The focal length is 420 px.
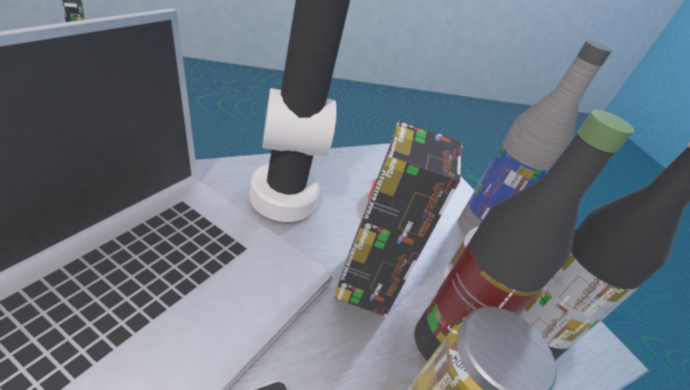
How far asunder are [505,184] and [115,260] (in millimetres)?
484

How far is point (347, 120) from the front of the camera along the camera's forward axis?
2632 millimetres

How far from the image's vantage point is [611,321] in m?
1.86

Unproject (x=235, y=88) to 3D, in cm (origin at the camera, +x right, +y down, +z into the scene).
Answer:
(-67.7, -65.7, 258.5)

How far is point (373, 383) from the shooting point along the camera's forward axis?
0.42 meters

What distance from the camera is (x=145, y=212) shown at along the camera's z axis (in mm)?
503

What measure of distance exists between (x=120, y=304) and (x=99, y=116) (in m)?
0.19

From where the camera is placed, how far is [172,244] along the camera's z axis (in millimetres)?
478

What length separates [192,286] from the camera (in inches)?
17.43

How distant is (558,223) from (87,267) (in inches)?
17.64

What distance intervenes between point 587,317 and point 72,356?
1.605 feet

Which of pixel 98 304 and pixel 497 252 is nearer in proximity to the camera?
pixel 497 252

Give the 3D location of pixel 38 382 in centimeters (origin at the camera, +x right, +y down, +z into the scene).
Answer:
(-25.1, 15.4, 34.2)

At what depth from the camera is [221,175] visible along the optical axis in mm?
606

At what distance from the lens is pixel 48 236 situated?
16.60 inches

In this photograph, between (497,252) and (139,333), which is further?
(139,333)

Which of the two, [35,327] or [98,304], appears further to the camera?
[98,304]
